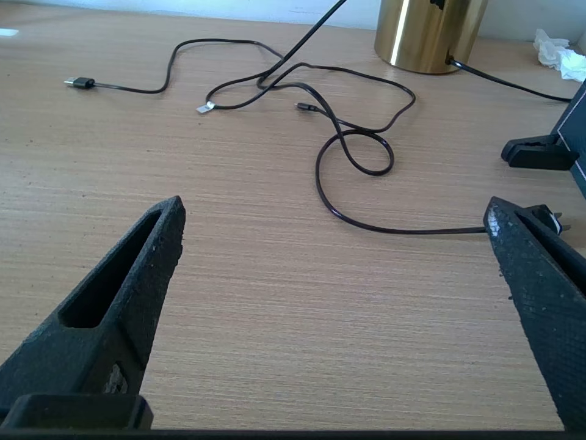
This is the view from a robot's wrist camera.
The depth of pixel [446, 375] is 9.5 in.
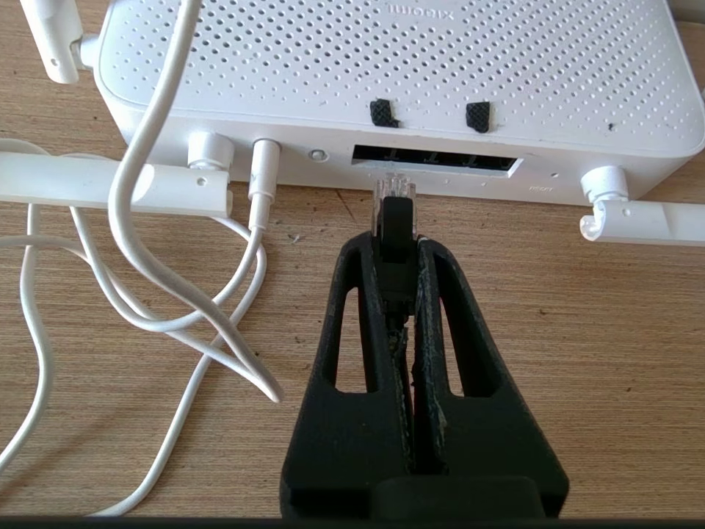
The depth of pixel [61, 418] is 5.2 in.
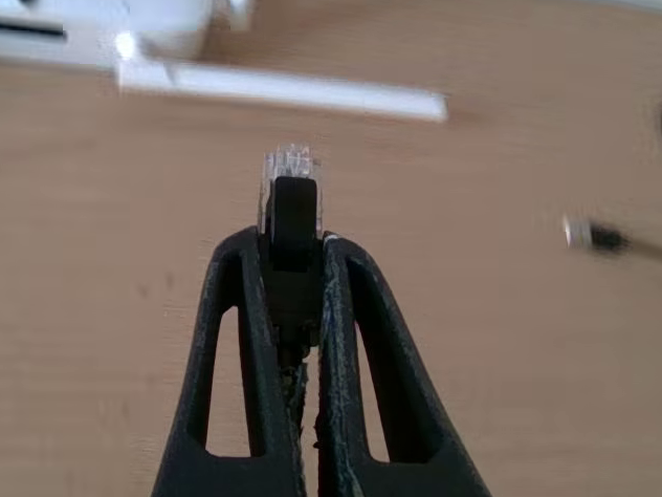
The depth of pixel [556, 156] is 16.2 in.
